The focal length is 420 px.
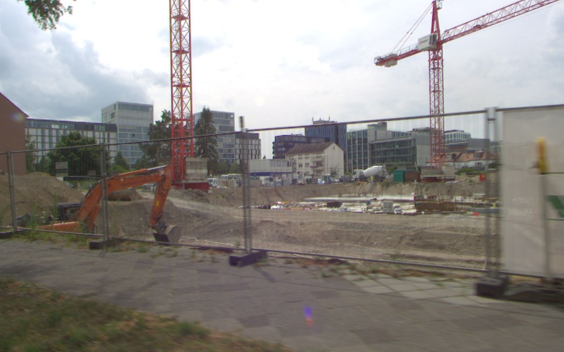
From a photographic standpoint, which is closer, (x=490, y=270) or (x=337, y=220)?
(x=490, y=270)

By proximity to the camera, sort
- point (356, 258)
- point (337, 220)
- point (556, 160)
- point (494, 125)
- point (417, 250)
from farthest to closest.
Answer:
point (337, 220)
point (417, 250)
point (356, 258)
point (494, 125)
point (556, 160)

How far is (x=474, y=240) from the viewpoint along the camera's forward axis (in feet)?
79.9

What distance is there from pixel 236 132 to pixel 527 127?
3.95m

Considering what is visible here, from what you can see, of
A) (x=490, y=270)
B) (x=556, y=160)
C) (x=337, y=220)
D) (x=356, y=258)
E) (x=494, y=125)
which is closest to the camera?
(x=556, y=160)

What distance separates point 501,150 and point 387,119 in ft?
4.43

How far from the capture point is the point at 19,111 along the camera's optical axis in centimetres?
5148

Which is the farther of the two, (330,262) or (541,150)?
(330,262)

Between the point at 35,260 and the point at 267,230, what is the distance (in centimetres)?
2449

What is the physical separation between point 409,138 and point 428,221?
2701 cm

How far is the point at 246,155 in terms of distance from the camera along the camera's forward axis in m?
6.64

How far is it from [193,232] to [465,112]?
29.8 m

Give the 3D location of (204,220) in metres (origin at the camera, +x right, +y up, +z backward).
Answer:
(-6.61, -3.64, -35.91)

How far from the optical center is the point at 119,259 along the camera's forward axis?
6926 millimetres

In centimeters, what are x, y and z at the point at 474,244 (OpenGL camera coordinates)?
(1101, -378, -2422)

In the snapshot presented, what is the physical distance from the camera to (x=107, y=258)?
6.98 meters

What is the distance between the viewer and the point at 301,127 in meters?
6.02

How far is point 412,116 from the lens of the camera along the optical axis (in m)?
5.25

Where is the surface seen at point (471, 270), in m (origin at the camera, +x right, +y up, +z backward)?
(9.58, -4.60, -21.36)

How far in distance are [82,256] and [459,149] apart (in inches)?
243

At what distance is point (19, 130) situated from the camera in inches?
2025

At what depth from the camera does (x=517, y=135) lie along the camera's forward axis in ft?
15.2

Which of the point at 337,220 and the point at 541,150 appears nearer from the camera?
the point at 541,150
